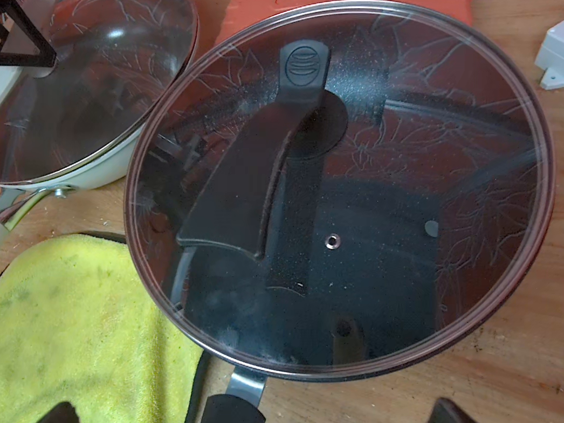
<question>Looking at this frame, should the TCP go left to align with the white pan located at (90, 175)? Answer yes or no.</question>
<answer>yes</answer>
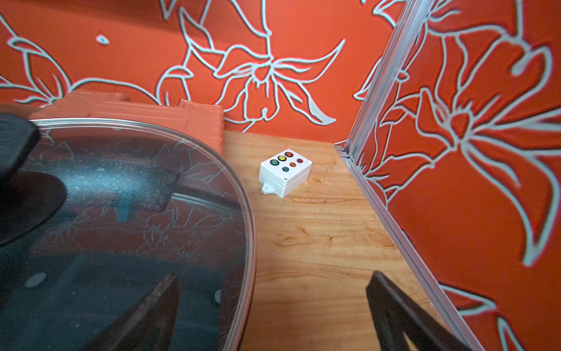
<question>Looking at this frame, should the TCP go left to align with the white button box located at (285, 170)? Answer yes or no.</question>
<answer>no</answer>
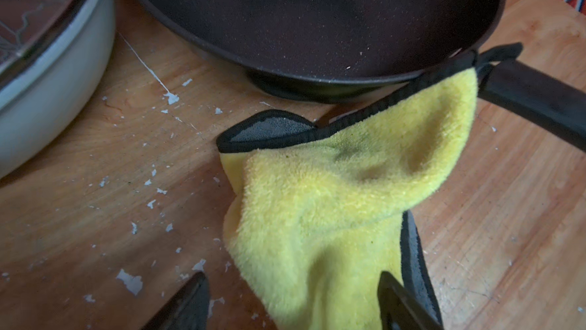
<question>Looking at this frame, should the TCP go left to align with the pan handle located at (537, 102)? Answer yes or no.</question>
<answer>no</answer>
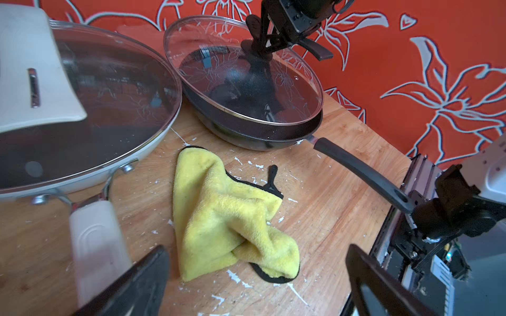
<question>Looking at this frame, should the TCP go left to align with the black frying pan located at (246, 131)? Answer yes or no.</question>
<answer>yes</answer>
